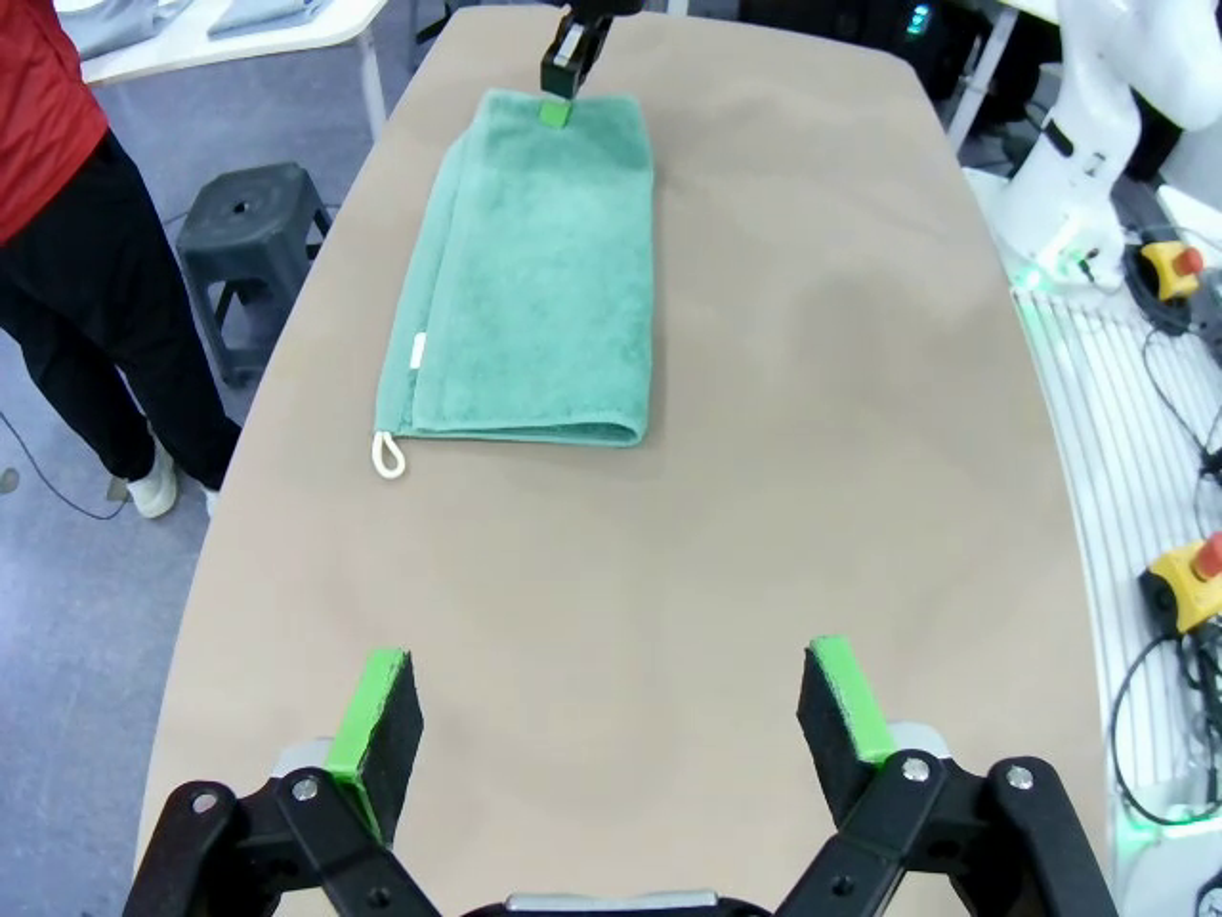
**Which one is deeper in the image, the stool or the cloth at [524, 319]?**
the stool

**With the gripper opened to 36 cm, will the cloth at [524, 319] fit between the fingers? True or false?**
true

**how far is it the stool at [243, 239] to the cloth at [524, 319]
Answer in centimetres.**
around 99.0 cm

